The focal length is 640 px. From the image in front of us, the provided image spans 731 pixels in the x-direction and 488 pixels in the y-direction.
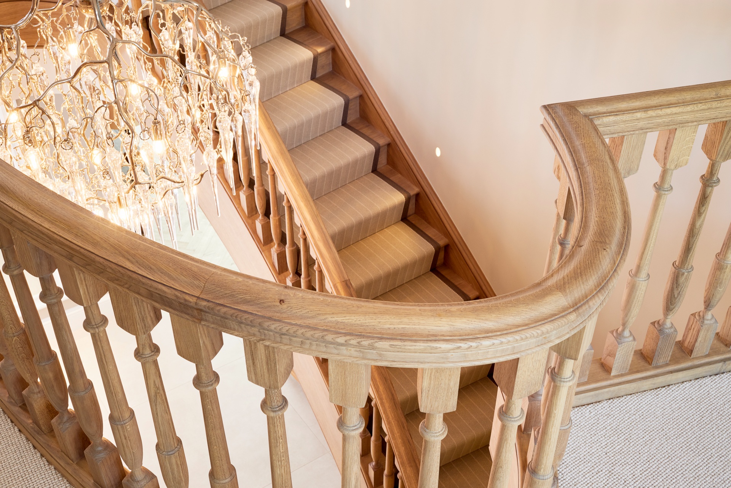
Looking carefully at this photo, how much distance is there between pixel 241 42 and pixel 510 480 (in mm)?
1607

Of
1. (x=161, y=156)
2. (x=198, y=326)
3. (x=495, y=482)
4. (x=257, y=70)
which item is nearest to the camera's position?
(x=198, y=326)

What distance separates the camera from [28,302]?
115 centimetres

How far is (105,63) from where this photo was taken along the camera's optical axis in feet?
6.31

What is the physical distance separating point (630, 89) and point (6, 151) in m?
2.40

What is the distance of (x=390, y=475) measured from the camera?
3104mm

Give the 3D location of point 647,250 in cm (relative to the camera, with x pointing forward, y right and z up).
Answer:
(154, 68, -2)

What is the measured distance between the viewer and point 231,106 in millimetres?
2168

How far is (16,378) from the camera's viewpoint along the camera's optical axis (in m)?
1.43

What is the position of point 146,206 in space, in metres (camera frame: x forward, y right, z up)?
(2.22, -0.76, 0.13)

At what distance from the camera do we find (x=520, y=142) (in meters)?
3.42

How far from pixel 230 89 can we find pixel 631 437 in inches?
65.0

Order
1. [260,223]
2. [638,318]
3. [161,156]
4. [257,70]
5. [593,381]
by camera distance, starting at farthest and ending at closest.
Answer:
[257,70] → [260,223] → [638,318] → [161,156] → [593,381]

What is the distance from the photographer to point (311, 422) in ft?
15.8

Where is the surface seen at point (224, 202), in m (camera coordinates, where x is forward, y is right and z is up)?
(3.86, -0.85, 0.25)

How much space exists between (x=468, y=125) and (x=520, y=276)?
94 centimetres

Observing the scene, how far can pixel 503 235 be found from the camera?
3818 millimetres

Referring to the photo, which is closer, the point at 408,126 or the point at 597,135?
the point at 597,135

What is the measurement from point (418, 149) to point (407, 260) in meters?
0.78

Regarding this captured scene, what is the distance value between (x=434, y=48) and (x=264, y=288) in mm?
3391

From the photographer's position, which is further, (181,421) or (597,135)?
(181,421)

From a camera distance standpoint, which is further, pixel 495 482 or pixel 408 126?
pixel 408 126

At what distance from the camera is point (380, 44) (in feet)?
14.2
